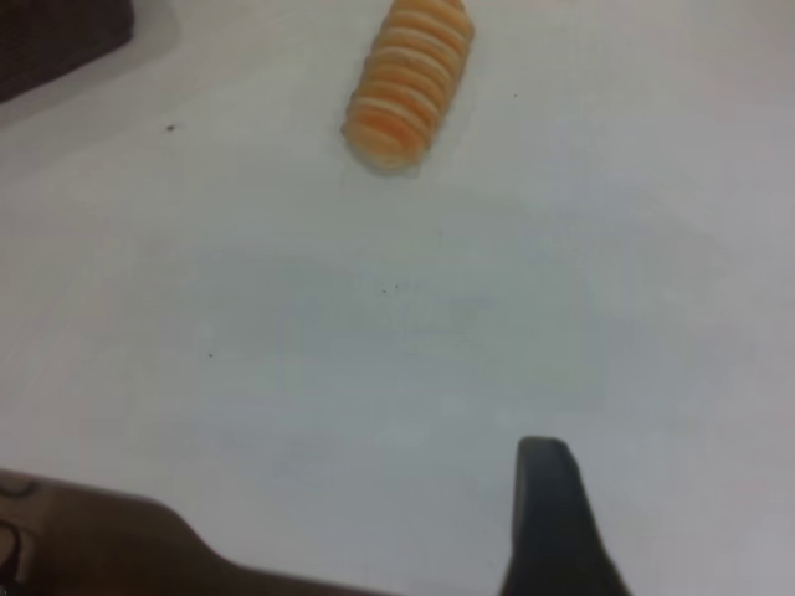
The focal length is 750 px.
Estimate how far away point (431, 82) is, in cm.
50.0
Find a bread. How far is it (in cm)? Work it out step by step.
Pixel: (410, 81)
Edges: (365, 62), (452, 99)
Span in the image = √((452 - 365)² + (99 - 62)²) = 95 px
Real span ≈ 6.3 cm
Depth = focal length × real span / span in the image = 750 × 6.3 / 95 = 49.7 cm
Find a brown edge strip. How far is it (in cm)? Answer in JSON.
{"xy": [87, 546], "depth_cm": 40.4}
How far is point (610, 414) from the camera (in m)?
0.442
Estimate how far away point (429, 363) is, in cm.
45.2
